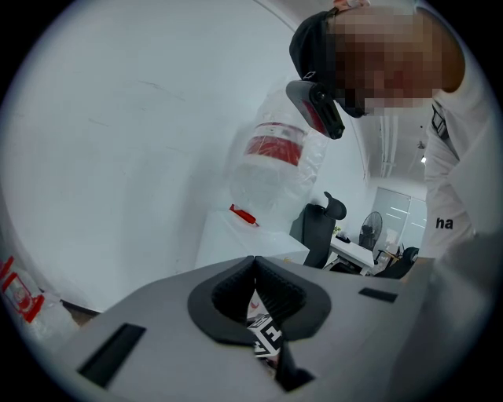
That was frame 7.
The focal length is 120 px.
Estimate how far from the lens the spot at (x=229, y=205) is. Looks like 45.3 cm.
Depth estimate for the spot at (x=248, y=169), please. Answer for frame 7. Looks like 30.1 cm.
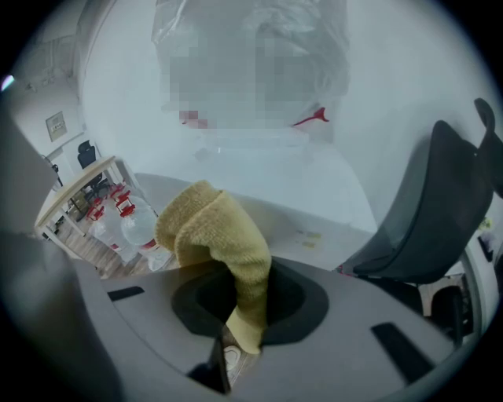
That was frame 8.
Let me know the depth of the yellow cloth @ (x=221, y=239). It's roughly 7.2 cm from the lens.
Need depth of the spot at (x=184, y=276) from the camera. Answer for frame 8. Close to 6.2 cm.
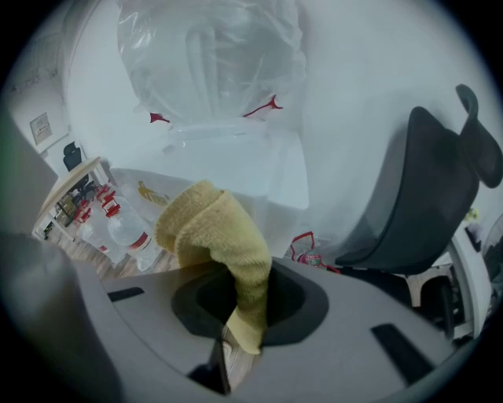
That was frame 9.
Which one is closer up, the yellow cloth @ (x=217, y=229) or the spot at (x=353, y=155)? The yellow cloth @ (x=217, y=229), by the look of it.
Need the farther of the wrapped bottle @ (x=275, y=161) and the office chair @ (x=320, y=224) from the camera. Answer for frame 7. The office chair is further.
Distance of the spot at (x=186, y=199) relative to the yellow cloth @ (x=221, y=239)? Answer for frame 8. Around 3.6 cm, point to point.
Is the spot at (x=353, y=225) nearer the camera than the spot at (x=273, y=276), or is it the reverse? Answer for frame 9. Should be the spot at (x=273, y=276).
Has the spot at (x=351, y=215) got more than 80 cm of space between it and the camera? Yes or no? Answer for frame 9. no
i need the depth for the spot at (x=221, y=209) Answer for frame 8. 7.6 cm, roughly.
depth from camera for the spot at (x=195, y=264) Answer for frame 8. Somewhere near 7.9 cm.
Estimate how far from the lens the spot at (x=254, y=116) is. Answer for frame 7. Roughly 41.5 cm.
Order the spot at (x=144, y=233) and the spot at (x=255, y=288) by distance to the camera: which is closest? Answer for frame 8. The spot at (x=255, y=288) is closest.
